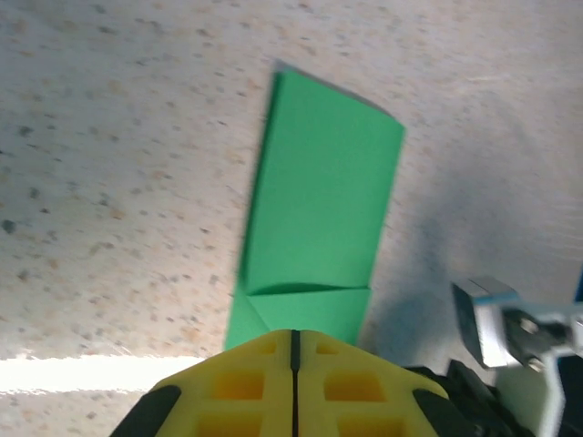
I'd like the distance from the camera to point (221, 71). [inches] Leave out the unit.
5.5
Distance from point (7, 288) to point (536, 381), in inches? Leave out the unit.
9.1
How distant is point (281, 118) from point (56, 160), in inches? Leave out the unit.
3.5
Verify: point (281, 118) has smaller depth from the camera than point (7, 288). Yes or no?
No
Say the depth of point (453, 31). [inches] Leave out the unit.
9.2
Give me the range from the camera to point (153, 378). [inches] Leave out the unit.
5.6
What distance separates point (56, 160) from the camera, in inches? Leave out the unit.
4.3
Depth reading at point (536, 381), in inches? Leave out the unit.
7.0
